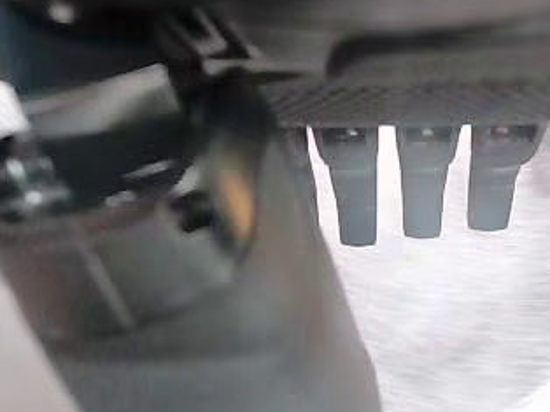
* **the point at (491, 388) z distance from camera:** 66.3 centimeters
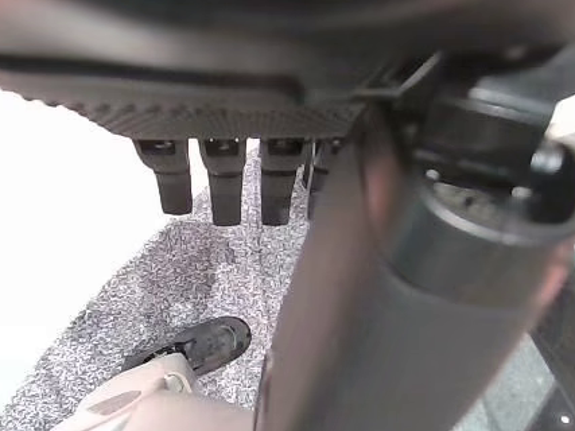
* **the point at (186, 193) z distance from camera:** 16.1 centimeters
